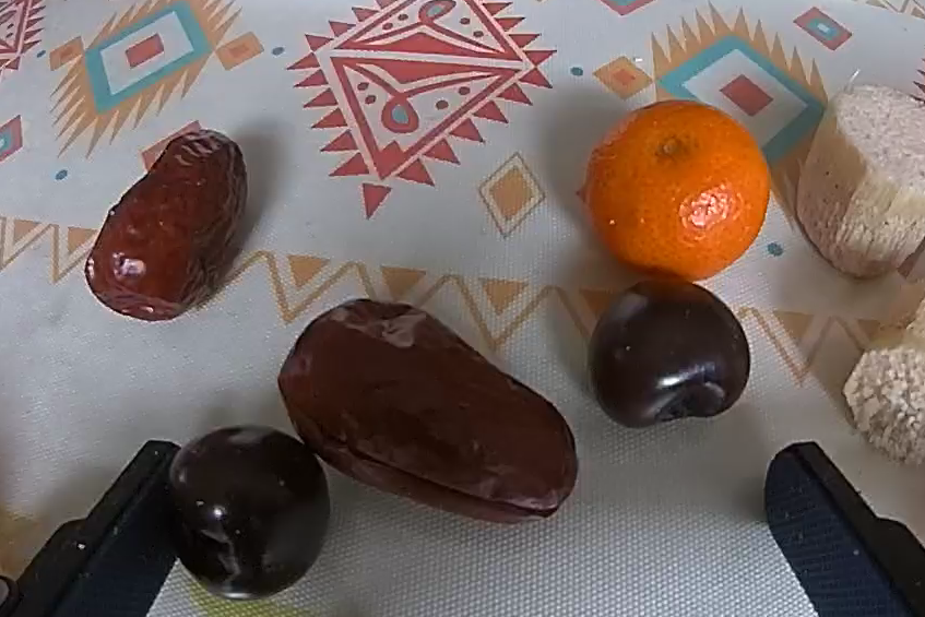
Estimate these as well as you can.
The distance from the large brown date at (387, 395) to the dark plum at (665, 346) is 4.4 centimeters.
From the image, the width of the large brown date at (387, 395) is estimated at 2.4 centimeters.
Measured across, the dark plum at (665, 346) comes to 2.7 centimeters.
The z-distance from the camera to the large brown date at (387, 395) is 9.2 centimeters.
